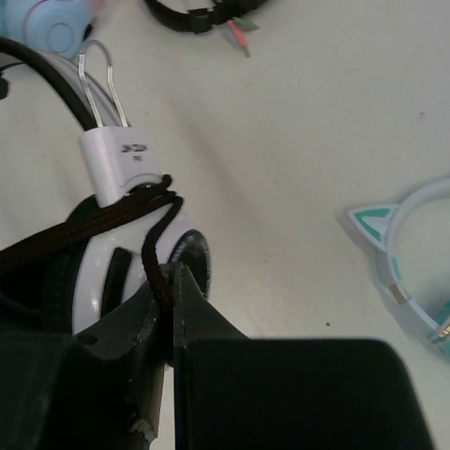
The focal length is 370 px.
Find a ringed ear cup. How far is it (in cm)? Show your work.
Location: (50, 25)
Edges: (7, 29), (85, 29)
Span in pixels = 85 - 7 = 78 px
Real span ≈ 8.4 cm
Depth = focal length × real span / span in pixels = 370 × 8.4 / 78 = 39.8 cm
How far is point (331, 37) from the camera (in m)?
0.434
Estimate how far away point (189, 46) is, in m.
0.446
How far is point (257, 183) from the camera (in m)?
0.407
